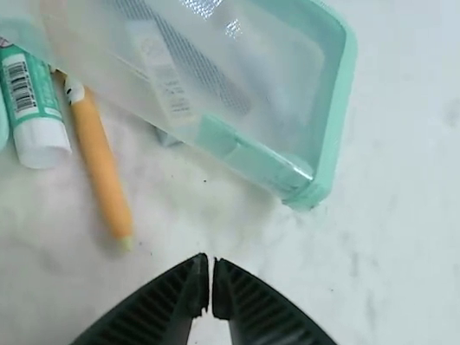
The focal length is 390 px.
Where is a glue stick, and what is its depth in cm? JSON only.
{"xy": [26, 100], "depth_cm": 14.8}
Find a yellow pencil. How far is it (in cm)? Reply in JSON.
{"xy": [100, 169], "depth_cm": 16.0}
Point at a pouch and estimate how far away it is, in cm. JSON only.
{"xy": [337, 96], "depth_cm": 18.6}
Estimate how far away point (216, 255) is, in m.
0.17
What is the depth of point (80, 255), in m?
0.15
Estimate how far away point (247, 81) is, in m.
0.21
